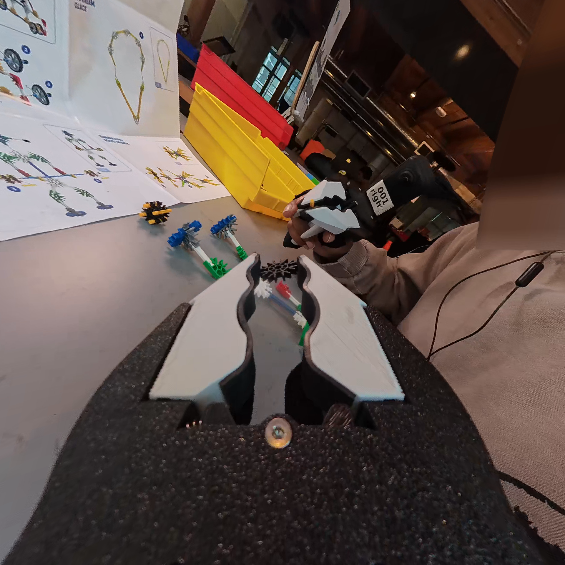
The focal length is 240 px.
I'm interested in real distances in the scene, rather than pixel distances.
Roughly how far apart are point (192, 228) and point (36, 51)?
0.248m

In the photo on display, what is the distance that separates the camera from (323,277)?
0.369 feet

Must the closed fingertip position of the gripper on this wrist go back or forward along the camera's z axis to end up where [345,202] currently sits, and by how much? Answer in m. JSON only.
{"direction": "forward", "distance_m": 0.156}

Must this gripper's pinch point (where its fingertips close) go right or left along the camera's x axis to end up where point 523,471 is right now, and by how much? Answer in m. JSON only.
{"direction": "right", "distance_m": 0.174}

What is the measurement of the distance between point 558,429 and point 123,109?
23.05 inches

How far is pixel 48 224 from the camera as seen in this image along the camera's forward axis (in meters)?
0.178

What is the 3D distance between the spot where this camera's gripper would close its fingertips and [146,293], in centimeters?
11.7

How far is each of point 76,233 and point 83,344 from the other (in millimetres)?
101

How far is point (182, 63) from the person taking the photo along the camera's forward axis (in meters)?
2.446

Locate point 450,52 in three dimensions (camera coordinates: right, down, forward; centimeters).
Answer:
(206.2, -283.3, 291.7)

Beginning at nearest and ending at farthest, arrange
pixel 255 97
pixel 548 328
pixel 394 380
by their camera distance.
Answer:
1. pixel 394 380
2. pixel 548 328
3. pixel 255 97

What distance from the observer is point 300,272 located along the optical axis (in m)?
0.127

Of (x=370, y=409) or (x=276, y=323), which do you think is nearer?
(x=370, y=409)

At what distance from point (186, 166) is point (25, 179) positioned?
0.269m

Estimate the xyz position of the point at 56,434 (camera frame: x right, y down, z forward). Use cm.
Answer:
(-10.3, 6.9, 10.8)

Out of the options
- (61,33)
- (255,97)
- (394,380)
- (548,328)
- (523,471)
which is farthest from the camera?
(255,97)

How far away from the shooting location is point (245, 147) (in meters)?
0.428

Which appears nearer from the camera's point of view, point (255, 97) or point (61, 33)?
point (61, 33)

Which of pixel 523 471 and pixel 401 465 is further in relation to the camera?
pixel 523 471

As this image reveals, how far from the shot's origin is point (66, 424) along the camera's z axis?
112 mm

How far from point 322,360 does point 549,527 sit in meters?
0.218

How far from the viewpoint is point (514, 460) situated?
0.178 m

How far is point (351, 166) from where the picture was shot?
4.930 metres

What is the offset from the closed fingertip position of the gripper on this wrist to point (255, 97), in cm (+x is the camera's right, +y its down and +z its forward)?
(-7.3, -48.7, 49.1)

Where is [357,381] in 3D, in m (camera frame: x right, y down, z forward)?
(0.021, 0.028, 0.067)

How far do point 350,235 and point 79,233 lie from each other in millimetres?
264

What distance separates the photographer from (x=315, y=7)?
4415 mm
